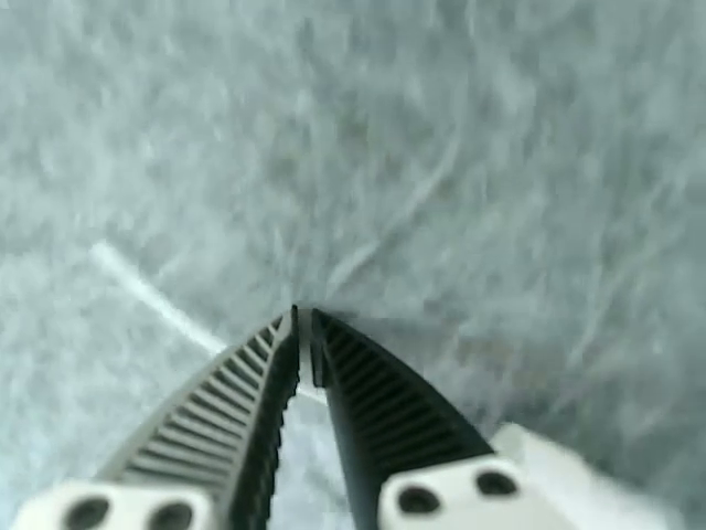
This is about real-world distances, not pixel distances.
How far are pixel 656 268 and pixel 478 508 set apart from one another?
75 millimetres

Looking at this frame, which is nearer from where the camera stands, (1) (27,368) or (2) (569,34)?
(2) (569,34)

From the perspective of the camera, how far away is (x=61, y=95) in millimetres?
120

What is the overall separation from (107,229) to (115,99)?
31 millimetres

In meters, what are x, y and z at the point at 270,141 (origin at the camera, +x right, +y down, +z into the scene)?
(-0.019, -0.030, 0.117)

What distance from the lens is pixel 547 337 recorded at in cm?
12.0

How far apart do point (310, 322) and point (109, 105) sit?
0.07 meters

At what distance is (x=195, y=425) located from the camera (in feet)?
0.30

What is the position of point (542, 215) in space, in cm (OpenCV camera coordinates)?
(4.3, -1.2, 11.4)

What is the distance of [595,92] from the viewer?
107mm

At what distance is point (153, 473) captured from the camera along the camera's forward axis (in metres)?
0.08

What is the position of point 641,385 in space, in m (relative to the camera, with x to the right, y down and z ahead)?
(0.069, 0.028, 0.119)

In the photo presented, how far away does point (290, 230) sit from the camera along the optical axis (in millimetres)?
121

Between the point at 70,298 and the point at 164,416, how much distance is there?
58 mm

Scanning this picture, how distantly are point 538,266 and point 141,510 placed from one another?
0.09 m

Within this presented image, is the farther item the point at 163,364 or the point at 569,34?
the point at 163,364

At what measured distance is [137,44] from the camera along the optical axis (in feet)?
0.38

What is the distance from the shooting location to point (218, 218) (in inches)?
4.81

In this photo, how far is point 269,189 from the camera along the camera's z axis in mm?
119

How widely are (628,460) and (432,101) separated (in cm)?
10.0
